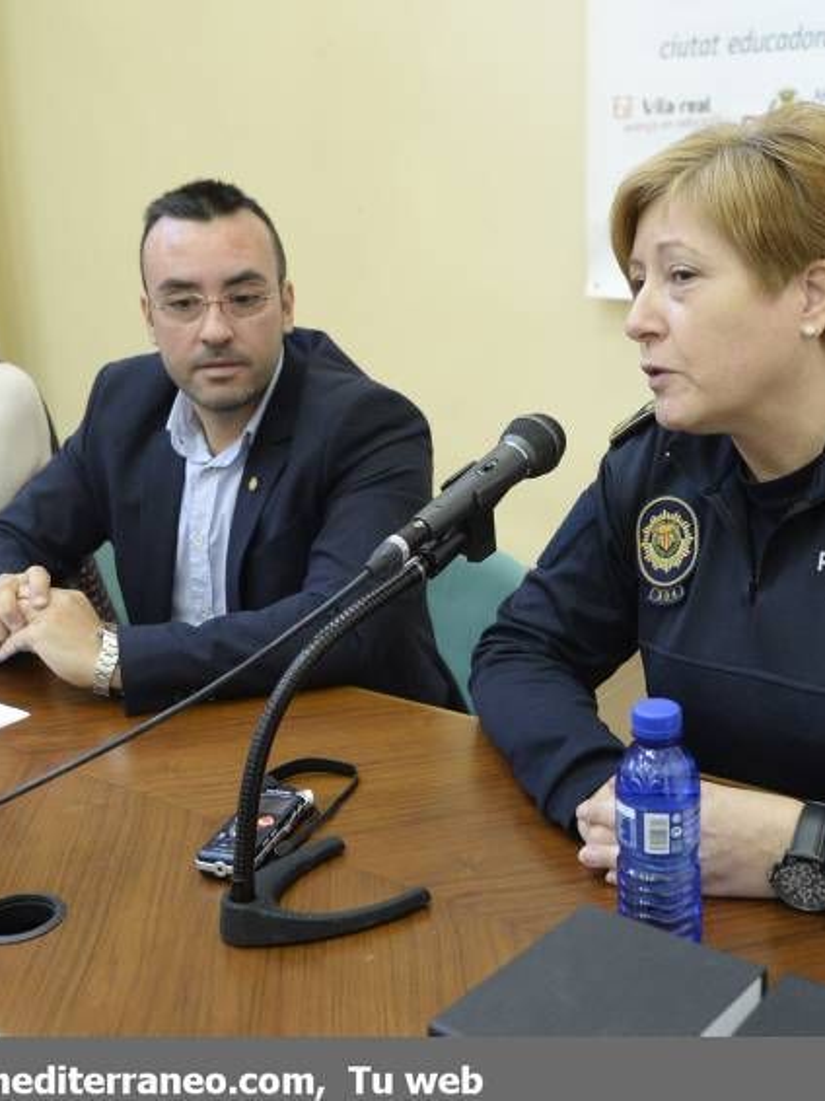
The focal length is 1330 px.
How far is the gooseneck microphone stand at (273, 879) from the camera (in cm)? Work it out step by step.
Edges: (460, 533), (228, 945)
Real size parallel to the image plane ≈ 40.5 cm
Apparent size = √((460 − 228)² + (945 − 533)²) = 473 px
Depth = focal length × real size / apparent size = 1330 × 40.5 / 473 = 113.9 cm
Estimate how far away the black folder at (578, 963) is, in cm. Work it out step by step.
Edges: (457, 999), (760, 999)
Real size parallel to the image plane ≈ 20.6 cm
Apparent size = 760 − 457 = 303 px
Depth = focal length × real size / apparent size = 1330 × 20.6 / 303 = 90.4 cm
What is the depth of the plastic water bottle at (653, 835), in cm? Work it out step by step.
Edges: (656, 697), (662, 930)
Real size parallel to the image plane ≈ 18.9 cm
Apparent size = √((662 − 656)² + (930 − 697)²) = 233 px
Depth = focal length × real size / apparent size = 1330 × 18.9 / 233 = 107.9 cm
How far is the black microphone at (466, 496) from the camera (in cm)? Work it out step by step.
Edges: (374, 578), (549, 414)
Real size parallel to the image plane ≈ 21.0 cm
Apparent size = √((549 − 374)² + (578 − 414)²) = 240 px
Depth = focal length × real size / apparent size = 1330 × 21.0 / 240 = 116.4 cm
